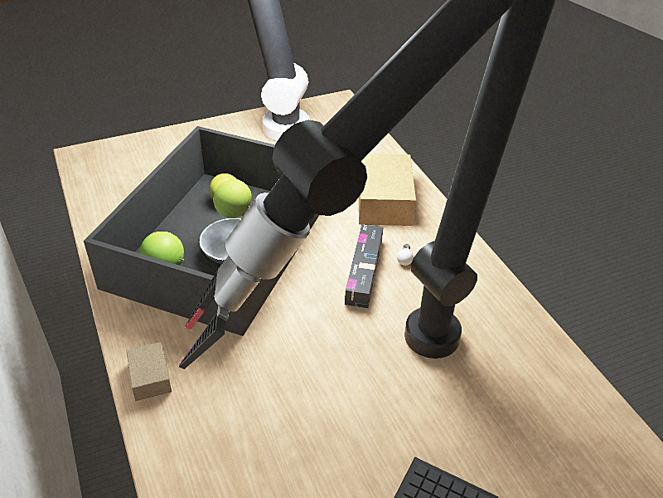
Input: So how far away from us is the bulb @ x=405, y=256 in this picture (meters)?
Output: 1.33 metres
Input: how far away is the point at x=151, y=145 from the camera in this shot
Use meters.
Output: 1.63 metres
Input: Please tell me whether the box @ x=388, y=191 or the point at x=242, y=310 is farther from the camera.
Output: the box @ x=388, y=191
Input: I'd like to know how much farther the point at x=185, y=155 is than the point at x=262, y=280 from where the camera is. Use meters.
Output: 0.22 metres
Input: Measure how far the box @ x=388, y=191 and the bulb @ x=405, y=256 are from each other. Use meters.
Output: 0.16 metres
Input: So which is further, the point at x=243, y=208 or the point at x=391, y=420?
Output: the point at x=243, y=208
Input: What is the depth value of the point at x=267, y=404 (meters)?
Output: 1.10 metres
